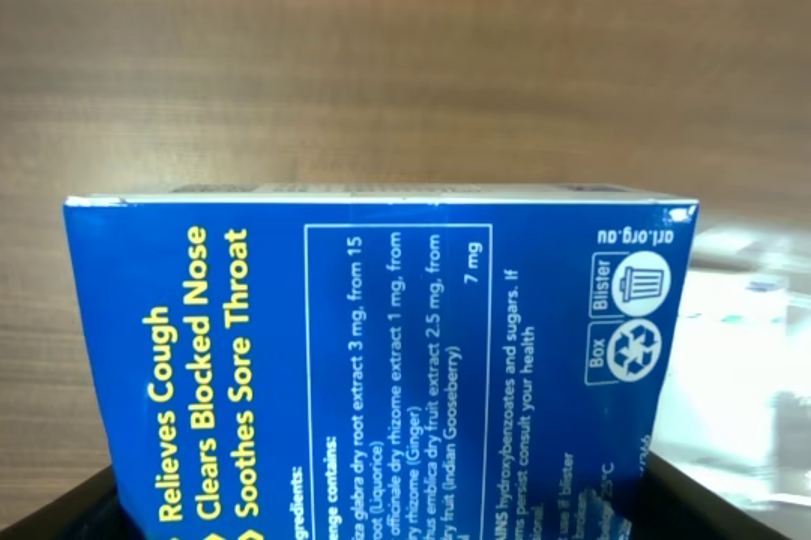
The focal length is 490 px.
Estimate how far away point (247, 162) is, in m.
0.261
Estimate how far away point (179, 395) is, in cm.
6.1
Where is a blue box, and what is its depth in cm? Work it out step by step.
Position in the image: (377, 353)
Opposite edges: (92, 363), (666, 363)
Apparent span = 666 - 92 = 574 px
Physical span ≈ 7.6 cm
Distance from the camera = focal length × physical span / apparent span = 490 × 7.6 / 574 = 6.5 cm
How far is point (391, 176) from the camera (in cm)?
26.5
